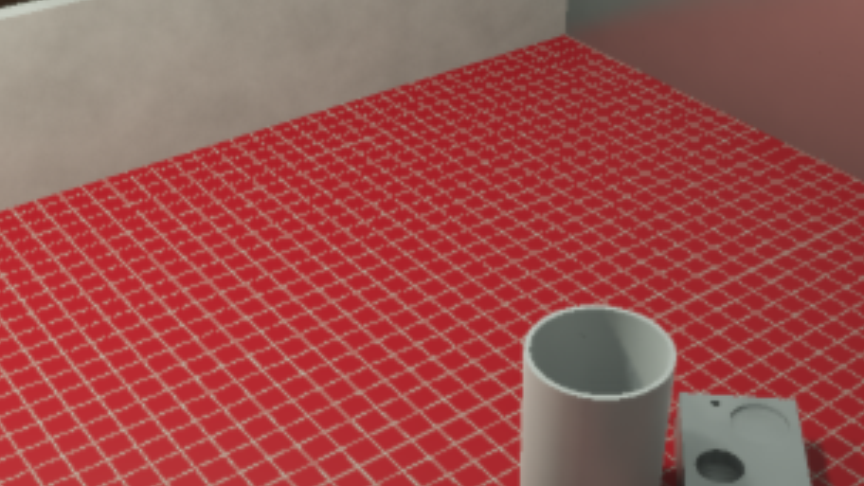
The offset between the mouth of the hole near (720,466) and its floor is 1.1 centimetres.
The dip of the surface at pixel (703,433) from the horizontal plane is 0°.
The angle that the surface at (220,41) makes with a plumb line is 0°.
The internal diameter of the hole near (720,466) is 2.9 centimetres.
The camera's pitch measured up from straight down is 57°.
